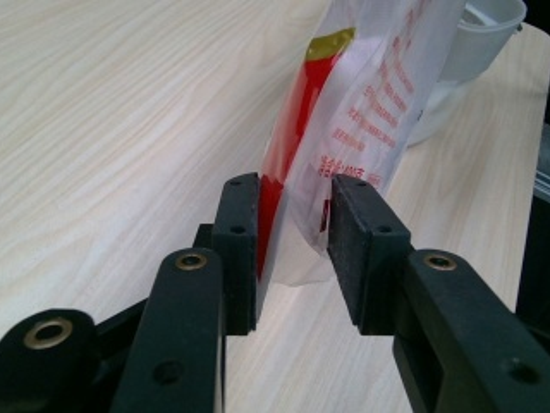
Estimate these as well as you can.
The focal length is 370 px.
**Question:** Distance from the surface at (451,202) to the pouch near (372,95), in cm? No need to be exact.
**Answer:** Approximately 20 cm.

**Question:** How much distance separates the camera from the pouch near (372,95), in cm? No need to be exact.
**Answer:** Approximately 11 cm.

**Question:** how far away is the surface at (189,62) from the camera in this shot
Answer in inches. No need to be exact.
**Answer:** Approximately 12 in.

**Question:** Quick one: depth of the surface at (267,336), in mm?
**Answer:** Approximately 197 mm.

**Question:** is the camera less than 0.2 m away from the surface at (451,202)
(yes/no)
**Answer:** No.

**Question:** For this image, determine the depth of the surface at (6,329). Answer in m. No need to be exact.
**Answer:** Approximately 0.18 m.

